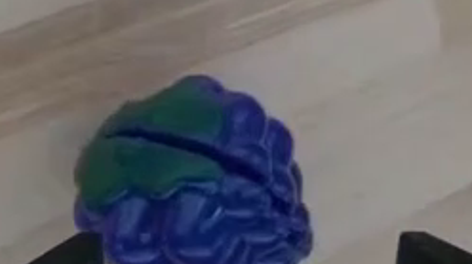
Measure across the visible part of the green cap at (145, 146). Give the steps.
Actual span: about 3.4 cm
Edges: (76, 170), (221, 122)
Apparent span = sqrt((221 - 76)^2 + (170 - 122)^2) = 153 px
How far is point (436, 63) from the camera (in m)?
0.18
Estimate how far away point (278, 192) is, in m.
0.13
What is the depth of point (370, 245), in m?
0.19
